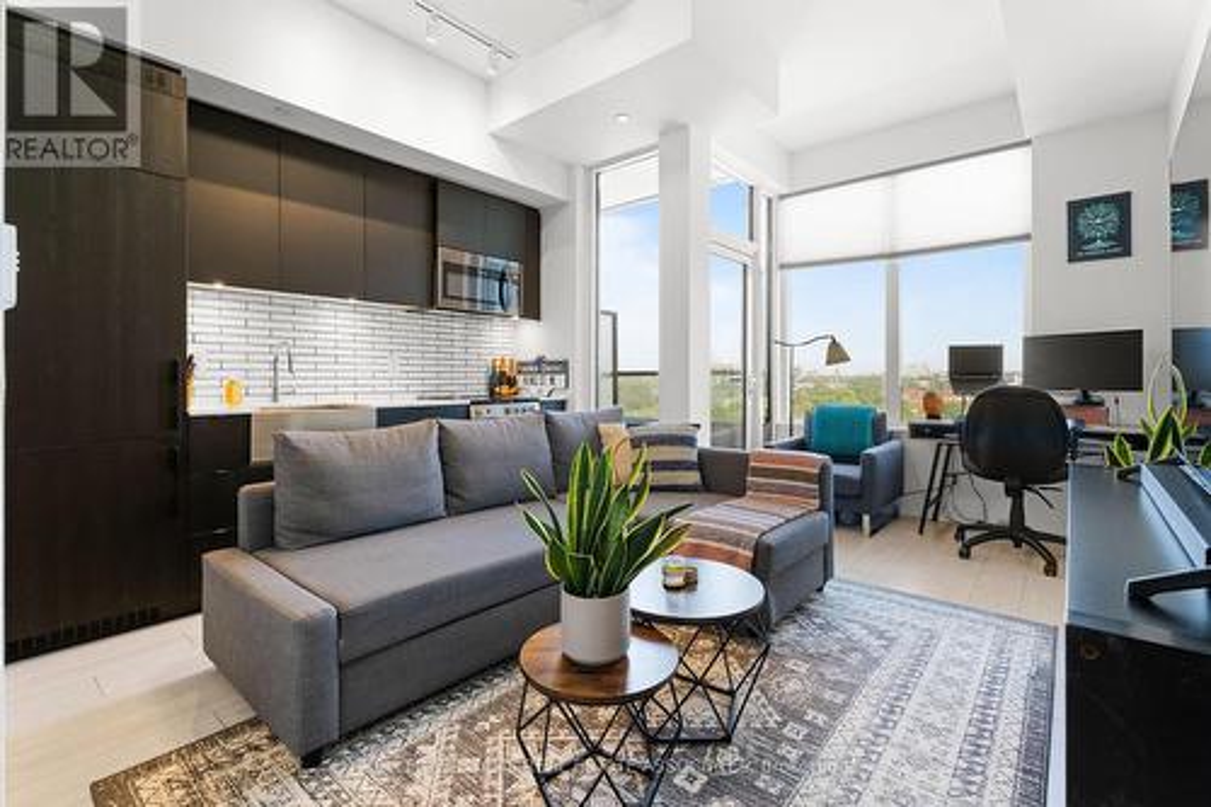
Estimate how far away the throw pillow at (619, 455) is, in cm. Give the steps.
Edges: (610, 422), (628, 481)
Actual span ≈ 35.0 cm
Span in pixels = √((628 - 610)² + (481 - 422)²) = 62 px
Focal length ≈ 600 px
Distance = focal length · actual span / span in pixels = 600 · 35.0 / 62 = 338.7 cm
